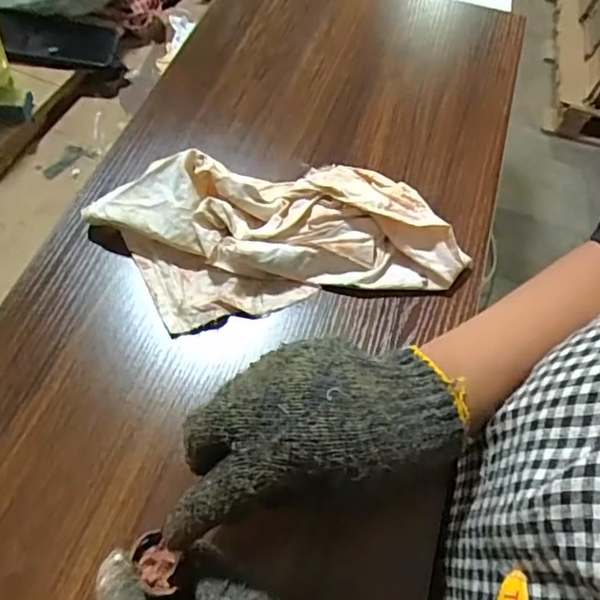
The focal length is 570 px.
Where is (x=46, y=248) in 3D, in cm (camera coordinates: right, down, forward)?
(-19.2, -3.9, 42.8)

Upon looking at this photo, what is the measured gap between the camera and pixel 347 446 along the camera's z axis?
0.258 meters

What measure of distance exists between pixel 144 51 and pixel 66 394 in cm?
69.0

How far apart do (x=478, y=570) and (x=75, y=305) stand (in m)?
0.305

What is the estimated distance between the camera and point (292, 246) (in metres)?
0.407

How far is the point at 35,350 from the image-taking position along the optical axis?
38.2 centimetres

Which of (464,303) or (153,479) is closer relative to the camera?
(153,479)

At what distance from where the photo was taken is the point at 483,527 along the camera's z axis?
0.899 feet

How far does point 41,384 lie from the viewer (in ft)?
1.206

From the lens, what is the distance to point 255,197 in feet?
1.376

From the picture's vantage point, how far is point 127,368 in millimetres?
377

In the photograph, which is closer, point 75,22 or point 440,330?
point 440,330

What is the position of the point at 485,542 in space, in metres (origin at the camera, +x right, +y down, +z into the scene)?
(0.089, 0.116, 0.270)

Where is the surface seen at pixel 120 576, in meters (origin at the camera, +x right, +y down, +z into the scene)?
(-0.084, 0.129, 0.264)

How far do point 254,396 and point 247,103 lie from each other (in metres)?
0.353

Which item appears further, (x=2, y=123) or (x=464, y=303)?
(x=2, y=123)

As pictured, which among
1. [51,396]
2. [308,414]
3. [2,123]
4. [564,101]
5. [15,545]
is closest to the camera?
[308,414]

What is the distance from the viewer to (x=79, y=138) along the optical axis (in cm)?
77.7

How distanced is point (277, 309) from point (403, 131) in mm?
215

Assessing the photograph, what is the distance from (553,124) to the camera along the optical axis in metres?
2.199

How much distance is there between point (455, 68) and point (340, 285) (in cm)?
28.4

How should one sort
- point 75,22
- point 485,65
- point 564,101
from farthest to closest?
1. point 564,101
2. point 75,22
3. point 485,65

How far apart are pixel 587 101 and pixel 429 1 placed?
71.70 inches
